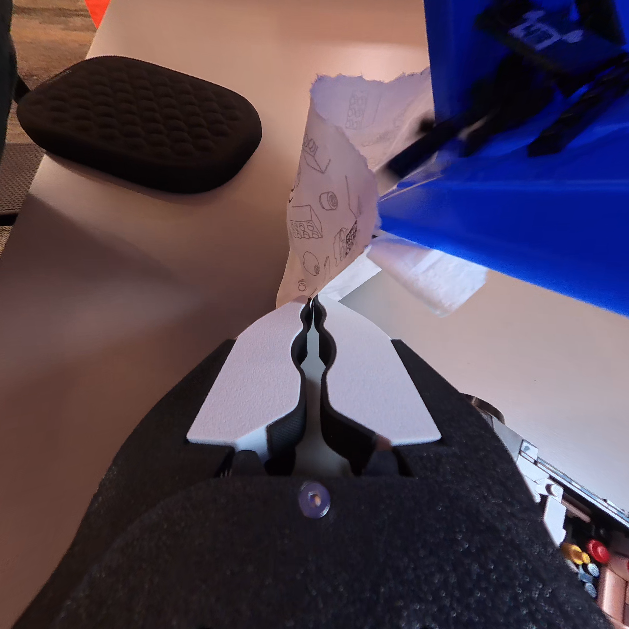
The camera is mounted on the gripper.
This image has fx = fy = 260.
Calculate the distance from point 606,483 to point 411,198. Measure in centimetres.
19.3 centimetres
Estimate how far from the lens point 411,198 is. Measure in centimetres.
8.7 centimetres
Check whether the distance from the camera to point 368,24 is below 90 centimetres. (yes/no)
yes
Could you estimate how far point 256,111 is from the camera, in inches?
9.4 inches
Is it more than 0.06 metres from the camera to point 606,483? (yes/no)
yes
